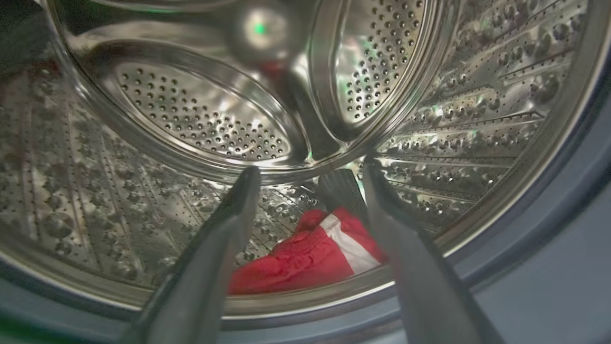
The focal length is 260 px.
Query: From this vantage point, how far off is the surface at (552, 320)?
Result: 0.138 m
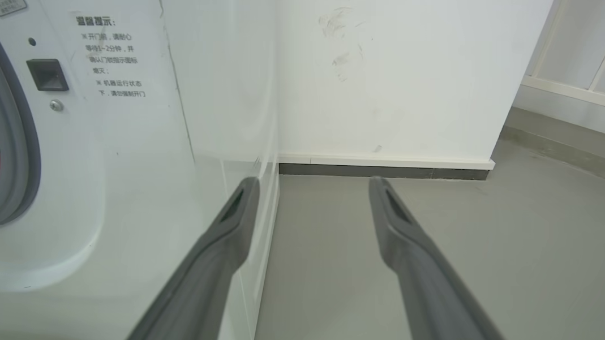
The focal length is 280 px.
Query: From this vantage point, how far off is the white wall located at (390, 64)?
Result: 0.739 m
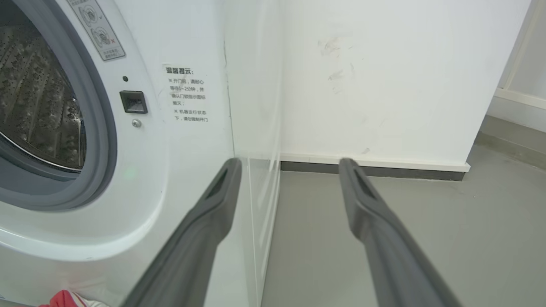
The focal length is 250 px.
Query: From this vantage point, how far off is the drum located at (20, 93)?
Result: 0.549 m
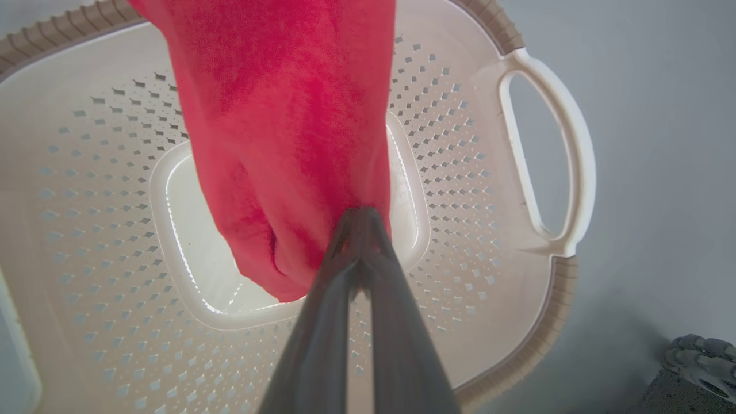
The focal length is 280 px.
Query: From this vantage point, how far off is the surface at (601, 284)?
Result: 0.352 m
